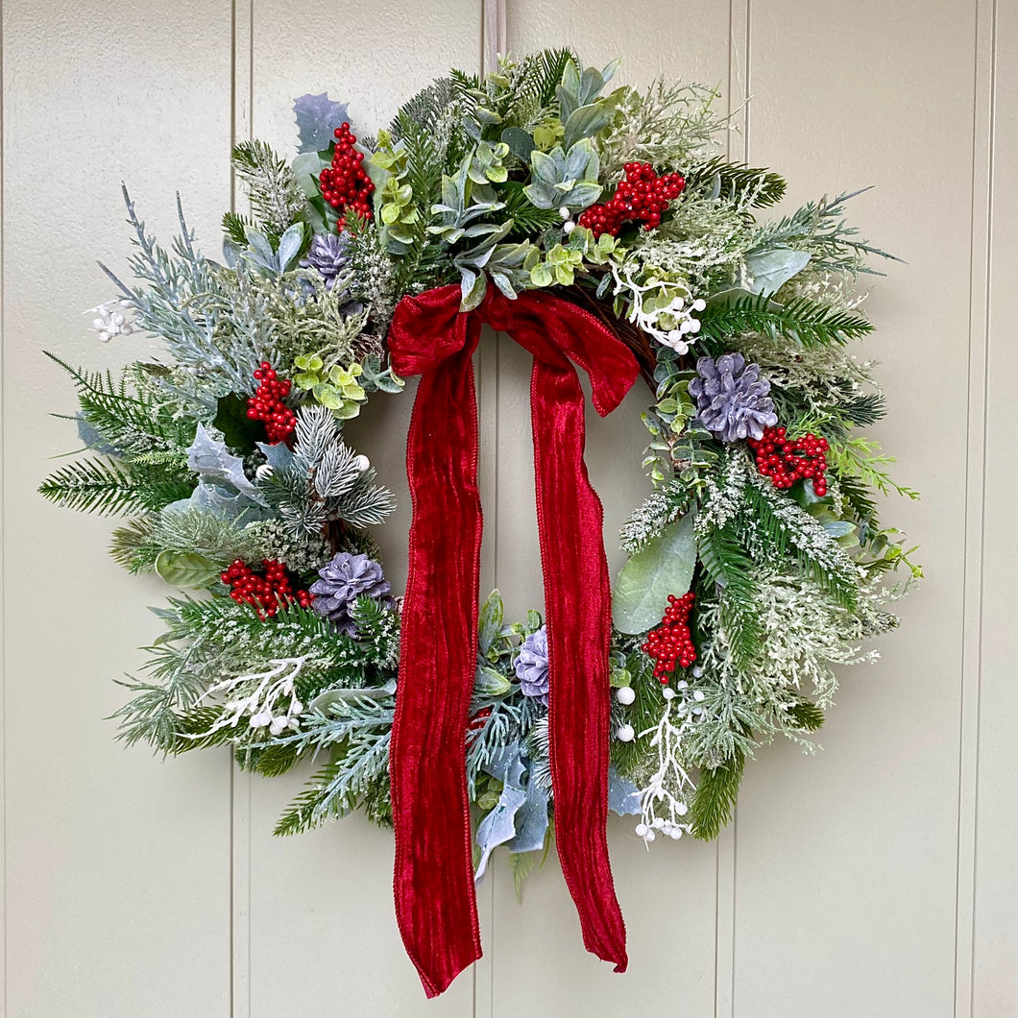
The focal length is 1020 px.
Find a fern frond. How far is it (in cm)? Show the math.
Position in the image: (781, 321)
Opposite edges: (701, 317), (872, 327)
Apparent size = √((872 − 701)² + (327 − 317)²) = 171 px
Physical size ≈ 10.1 cm
Distance = focal length × physical size ÷ apparent size = 1020 × 10.1 ÷ 171 = 60.2 cm
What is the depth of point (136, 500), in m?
0.620
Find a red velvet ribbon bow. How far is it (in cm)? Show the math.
Position in the image: (455, 612)
Opposite edges: (471, 963), (511, 302)
Apparent size = √((511 − 471)² + (963 − 302)²) = 662 px
Physical size ≈ 40.5 cm
Distance = focal length × physical size ÷ apparent size = 1020 × 40.5 ÷ 662 = 62.4 cm
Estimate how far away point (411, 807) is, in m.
0.608
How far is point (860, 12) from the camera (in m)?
0.710
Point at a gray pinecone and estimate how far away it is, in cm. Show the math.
Position in the image: (732, 398)
Opposite edges: (703, 357), (761, 437)
Apparent size = √((761 − 703)² + (437 − 357)²) = 99 px
Physical size ≈ 5.9 cm
Distance = focal length × physical size ÷ apparent size = 1020 × 5.9 ÷ 99 = 60.8 cm
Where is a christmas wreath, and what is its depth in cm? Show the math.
Position in the image: (419, 300)
Opposite edges: (425, 983), (575, 57)
Apparent size = √((575 − 425)² + (983 − 57)²) = 938 px
Physical size ≈ 56.7 cm
Distance = focal length × physical size ÷ apparent size = 1020 × 56.7 ÷ 938 = 61.7 cm
